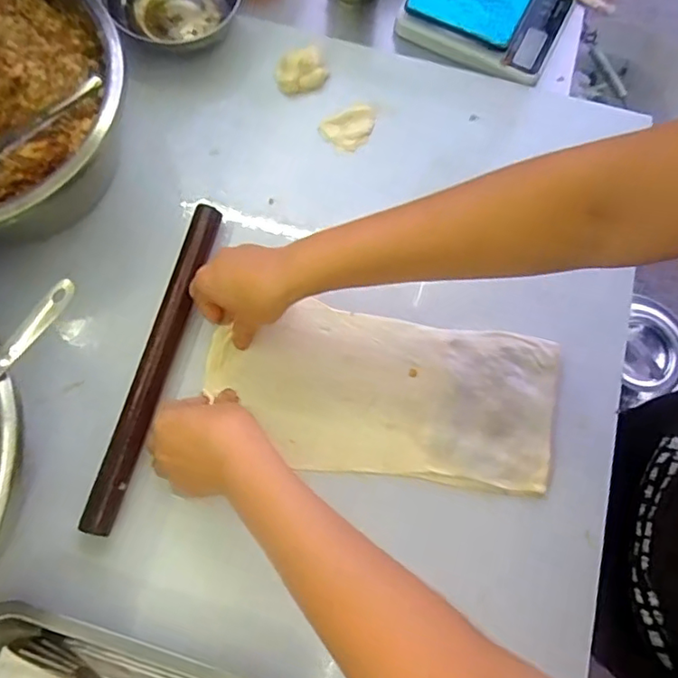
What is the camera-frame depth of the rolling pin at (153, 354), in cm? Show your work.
Edge pixels: (212, 208), (91, 534)
Actual size across the line of sight ≈ 30.9 cm
Apparent size = √((212 - 91)² + (534 - 208)²) = 348 px
Focal length ≈ 570 px
Distance = focal length × actual size / apparent size = 570 × 30.9 / 348 = 50.6 cm
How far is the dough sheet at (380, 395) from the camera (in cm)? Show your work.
Edge pixels: (204, 374), (554, 411)
Actual size across the line of sight ≈ 31.9 cm
Apparent size = √((554 - 204)² + (411 - 374)²) = 352 px
Distance = focal length × actual size / apparent size = 570 × 31.9 / 352 = 51.7 cm
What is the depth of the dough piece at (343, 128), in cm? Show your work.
Edge pixels: (318, 127), (373, 127)
Actual size across the line of sight ≈ 5.7 cm
Apparent size = 373 - 318 = 55 px
Distance = focal length × actual size / apparent size = 570 × 5.7 / 55 = 59.1 cm
